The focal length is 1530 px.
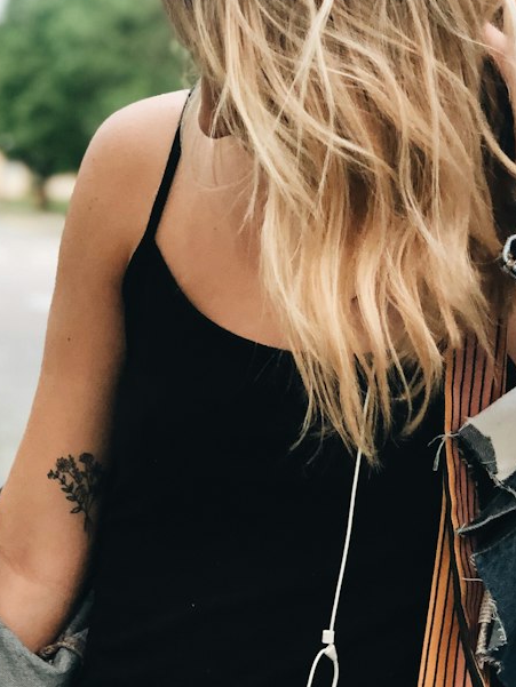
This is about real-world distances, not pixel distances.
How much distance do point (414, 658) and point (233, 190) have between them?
433 millimetres

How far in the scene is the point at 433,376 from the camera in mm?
1256

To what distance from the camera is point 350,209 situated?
4.07ft

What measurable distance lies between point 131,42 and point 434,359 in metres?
50.7

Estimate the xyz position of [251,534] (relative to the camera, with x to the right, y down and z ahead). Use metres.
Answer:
(-0.01, 0.16, 1.31)

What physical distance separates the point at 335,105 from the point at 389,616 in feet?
1.40

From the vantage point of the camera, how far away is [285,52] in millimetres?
1237

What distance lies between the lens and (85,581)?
4.89 feet

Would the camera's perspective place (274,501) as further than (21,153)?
No

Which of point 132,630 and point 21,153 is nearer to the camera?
point 132,630

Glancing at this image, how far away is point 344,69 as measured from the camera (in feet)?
3.96

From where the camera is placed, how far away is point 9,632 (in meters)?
1.45

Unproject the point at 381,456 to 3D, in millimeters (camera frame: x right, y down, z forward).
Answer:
(104, 95, 1282)

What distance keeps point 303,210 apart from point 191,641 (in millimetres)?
388

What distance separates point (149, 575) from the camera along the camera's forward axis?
53.9 inches

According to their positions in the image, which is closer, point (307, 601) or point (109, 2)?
point (307, 601)

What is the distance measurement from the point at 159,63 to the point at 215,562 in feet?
147

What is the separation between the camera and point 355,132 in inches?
47.5

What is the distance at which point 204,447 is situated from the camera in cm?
131

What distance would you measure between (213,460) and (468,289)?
0.87ft

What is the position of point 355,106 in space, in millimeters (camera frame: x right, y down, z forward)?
(75, -182, 1206)
